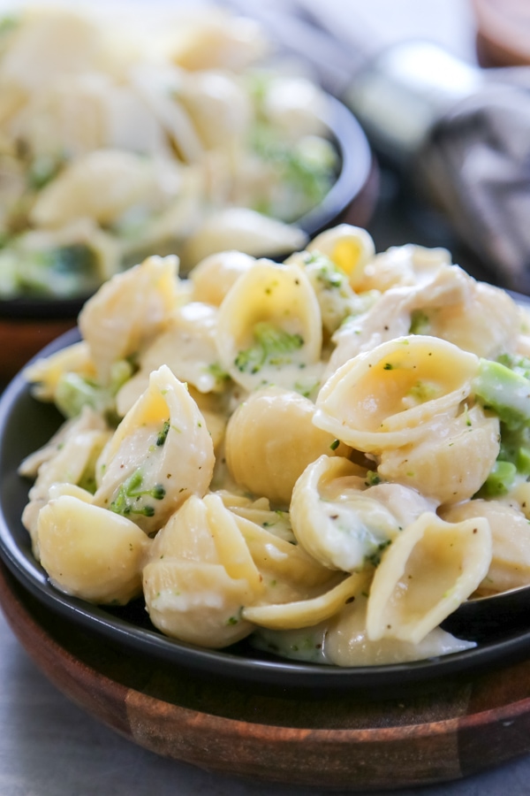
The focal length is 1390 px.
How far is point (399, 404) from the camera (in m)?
0.305
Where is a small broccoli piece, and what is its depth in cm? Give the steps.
Position in the image: (92, 392)
Endpoints: (56, 403), (132, 374)
Size in the image = sqrt((132 - 56)^2 + (403 - 374)^2) = 81 px
Actual size ≈ 2.1 cm
Distance = focal length * actual size / size in the image = 1390 * 2.1 / 81 = 36.0 cm
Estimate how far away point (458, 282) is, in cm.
31.7
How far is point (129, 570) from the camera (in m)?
0.298
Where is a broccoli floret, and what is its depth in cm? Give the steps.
Position in the image: (268, 348)
Endpoints: (235, 364), (299, 334)
Size in the image = sqrt((299 - 235)^2 + (364 - 334)^2) = 71 px
Actual size ≈ 1.7 cm
Distance = focal length * actual size / size in the image = 1390 * 1.7 / 71 = 33.3 cm
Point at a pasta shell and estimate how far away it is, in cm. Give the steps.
Position in the image: (157, 455)
Endpoints: (134, 521), (180, 383)
Size in the image = sqrt((180 - 134)^2 + (521 - 383)^2) = 145 px
Actual size ≈ 3.2 cm
Distance = focal length * actual size / size in the image = 1390 * 3.2 / 145 = 30.7 cm
